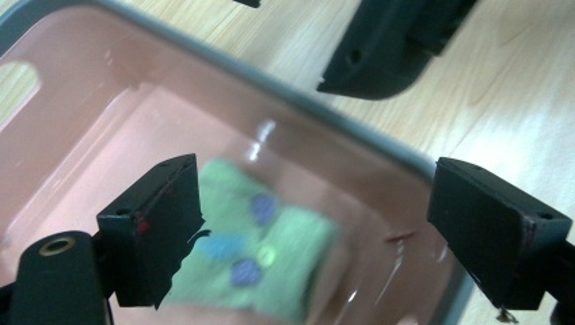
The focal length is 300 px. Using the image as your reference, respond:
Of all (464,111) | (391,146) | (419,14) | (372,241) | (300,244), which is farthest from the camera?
(464,111)

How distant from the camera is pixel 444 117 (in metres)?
0.211

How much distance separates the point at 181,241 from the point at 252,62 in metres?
0.192

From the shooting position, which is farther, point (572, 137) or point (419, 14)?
point (572, 137)

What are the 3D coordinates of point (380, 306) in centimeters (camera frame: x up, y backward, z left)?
(-8.1, -16.4, -5.2)

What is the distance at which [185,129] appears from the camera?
22.9 cm

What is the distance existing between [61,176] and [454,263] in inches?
10.48

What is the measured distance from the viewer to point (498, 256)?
0.227 ft

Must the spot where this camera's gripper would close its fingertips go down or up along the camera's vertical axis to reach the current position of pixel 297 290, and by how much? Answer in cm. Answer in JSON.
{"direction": "down", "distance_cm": 5.5}

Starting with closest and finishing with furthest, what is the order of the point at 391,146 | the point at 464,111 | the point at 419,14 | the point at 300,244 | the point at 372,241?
the point at 419,14 < the point at 391,146 < the point at 300,244 < the point at 372,241 < the point at 464,111

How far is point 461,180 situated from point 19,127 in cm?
25.7

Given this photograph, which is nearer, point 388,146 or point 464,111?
point 388,146

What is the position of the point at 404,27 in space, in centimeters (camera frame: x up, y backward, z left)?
(2.8, -6.0, -2.4)

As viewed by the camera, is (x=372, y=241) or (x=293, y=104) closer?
(x=293, y=104)

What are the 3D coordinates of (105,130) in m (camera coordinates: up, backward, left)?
(0.026, -0.236, 0.147)

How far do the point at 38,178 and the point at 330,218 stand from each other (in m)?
0.219

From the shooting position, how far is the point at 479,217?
0.075 m

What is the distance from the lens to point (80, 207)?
0.217m

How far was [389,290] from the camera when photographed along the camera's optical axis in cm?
16.1

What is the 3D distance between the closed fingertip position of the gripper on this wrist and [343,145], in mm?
32

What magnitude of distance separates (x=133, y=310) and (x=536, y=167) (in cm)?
28.2

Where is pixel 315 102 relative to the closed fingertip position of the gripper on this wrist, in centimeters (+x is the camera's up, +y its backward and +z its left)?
(3.5, -1.8, -0.3)

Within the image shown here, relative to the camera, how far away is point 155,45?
0.559ft

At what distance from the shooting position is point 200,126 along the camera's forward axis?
8.97 inches

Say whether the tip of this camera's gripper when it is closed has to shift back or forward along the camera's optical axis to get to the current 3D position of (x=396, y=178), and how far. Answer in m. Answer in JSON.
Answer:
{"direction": "forward", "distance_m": 0.018}

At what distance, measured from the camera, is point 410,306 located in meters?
0.126
